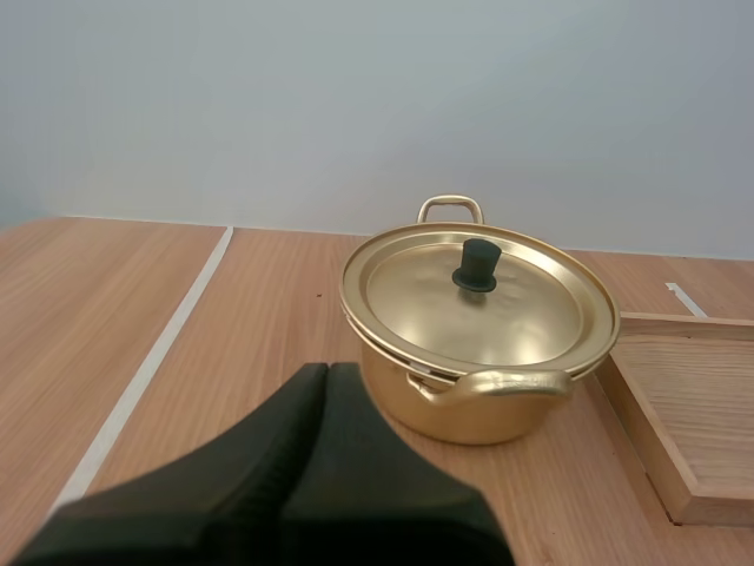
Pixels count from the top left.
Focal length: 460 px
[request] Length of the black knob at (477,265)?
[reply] Roughly 3.4 cm.
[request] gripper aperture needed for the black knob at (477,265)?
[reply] Probably around 2.1 cm.
